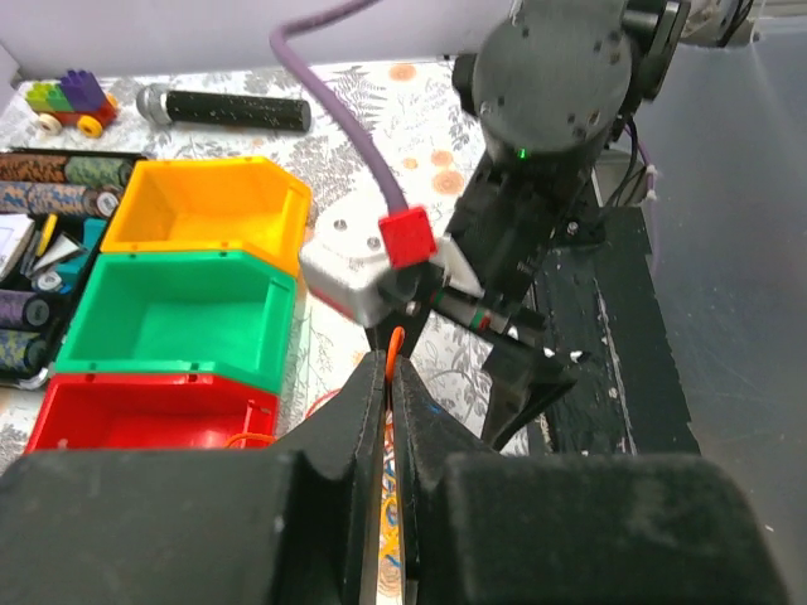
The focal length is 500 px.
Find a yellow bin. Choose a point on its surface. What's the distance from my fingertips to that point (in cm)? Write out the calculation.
Where the fingertips would meet: pixel (389, 367), depth: about 14.9 cm
Yellow bin: pixel (245, 204), depth: about 56.5 cm
Ahead = object depth - fingertip depth = 56.5 - 14.9 = 41.6 cm
Right of the fingertips: about -16.8 cm
Down from the fingertips: about -13.5 cm
Distance = sqrt(ahead^2 + right^2 + down^2) = sqrt(41.6^2 + (-16.8)^2 + (-13.5)^2) = 46.9 cm
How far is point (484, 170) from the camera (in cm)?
25.9
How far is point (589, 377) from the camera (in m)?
0.46
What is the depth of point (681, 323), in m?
0.47
